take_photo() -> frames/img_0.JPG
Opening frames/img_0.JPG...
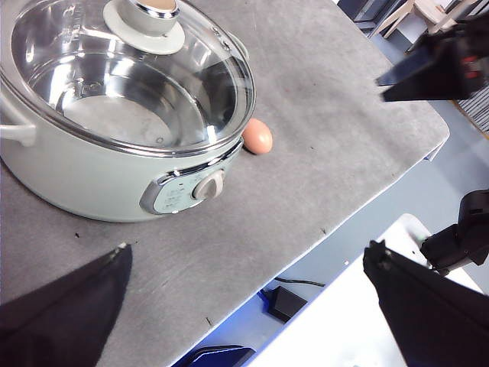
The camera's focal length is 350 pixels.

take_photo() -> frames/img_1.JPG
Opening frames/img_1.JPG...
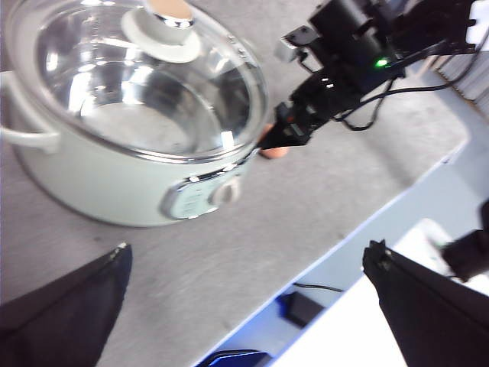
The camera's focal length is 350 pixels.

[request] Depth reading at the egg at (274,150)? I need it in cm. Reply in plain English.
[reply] Roughly 51.7 centimetres from the viewpoint.
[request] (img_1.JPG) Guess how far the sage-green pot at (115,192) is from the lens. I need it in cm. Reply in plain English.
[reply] Roughly 30.9 centimetres from the viewpoint.
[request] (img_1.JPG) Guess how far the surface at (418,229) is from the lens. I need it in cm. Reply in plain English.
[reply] It's 58.0 centimetres away.
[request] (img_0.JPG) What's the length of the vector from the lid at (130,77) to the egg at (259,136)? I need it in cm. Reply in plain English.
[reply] Straight line: 19.3 centimetres.
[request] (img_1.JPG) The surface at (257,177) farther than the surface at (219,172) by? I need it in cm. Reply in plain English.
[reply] Around 17.3 centimetres deeper.
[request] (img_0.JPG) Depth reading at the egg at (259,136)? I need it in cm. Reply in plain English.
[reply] Roughly 51.6 centimetres from the viewpoint.
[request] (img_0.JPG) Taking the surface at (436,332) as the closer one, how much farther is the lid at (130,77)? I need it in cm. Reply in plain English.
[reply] 34.6 centimetres farther.
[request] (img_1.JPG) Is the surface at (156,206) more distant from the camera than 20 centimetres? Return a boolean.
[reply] true
